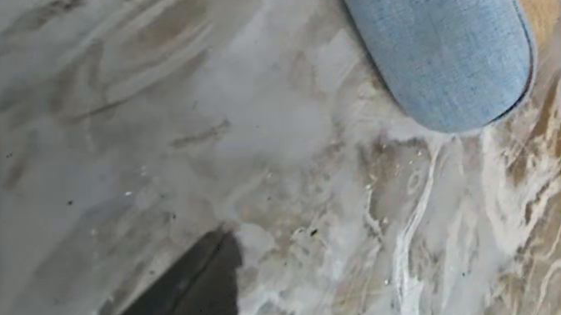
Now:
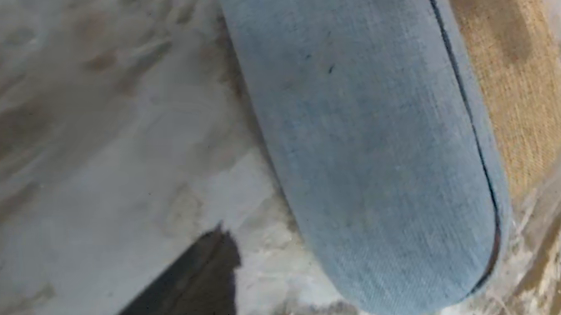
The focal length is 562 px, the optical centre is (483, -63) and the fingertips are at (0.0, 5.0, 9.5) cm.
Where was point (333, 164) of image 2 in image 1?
[413, 21]
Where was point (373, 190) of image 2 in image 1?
[446, 32]
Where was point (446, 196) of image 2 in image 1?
[499, 27]
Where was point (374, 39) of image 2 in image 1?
out of view
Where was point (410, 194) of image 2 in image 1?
[474, 30]
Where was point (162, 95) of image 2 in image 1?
out of view
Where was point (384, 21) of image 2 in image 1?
out of view
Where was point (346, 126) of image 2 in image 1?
out of view
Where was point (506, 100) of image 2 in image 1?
out of view
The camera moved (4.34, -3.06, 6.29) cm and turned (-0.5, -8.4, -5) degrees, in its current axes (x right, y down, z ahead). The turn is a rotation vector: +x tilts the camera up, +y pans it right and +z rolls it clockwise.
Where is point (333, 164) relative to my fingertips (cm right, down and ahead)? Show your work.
In image 1: (413, 21)
Lens distortion: small
Without the rotation = (413, 21) rotated by (0.5, 8.4, 5) degrees = (489, 13)
Disparity in x = 489 − 333 = 156 px
Pixels from centre = 489 − 483 = 6 px
Depth = (focal length × move right − pixels from centre × move ahead) / disparity = (562 × 4.34 − 6 × 6.29) / 156 = (2439.08 − 37.74) / 156 = 2401.34 / 156 = 15.4 cm
Right of the camera ≈ -4.1 cm
Down from the camera ≈ 5.8 cm
From the fingertips = (right, down, depth) − fingertips = (-4.1, 5.8, 15.4) − (0.0, 5.0, 9.5) = (-4.1, 0.8, 5.9) cm
Would closing now pinch that exact spot? no
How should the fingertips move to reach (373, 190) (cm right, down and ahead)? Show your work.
In image 1: (446, 32)
Lens distortion: small
Without the rotation = (446, 32) rotated by (0.5, 8.4, 5) degrees = (521, 27)
Disparity in y = 27 − 190 = -163 px
Pixels from centre = 27 − (-63) = 90 px
Depth = (focal length × move down − pixels from centre × move ahead) / disparity = (562 × (-3.06) − 90 × 6.29) / (-163) = (-1719.72 − 566.1) / (-163) = -2285.82 / (-163) = 14.0 cm
Right of the camera ≈ -2.7 cm
Down from the camera ≈ 5.9 cm
From the fingertips = (right, down, depth) − fingertips = (-2.7, 5.9, 14.0) − (0.0, 5.0, 9.5) = (-2.7, 0.9, 4.5) cm
Would closing now pinch that exact spot? no
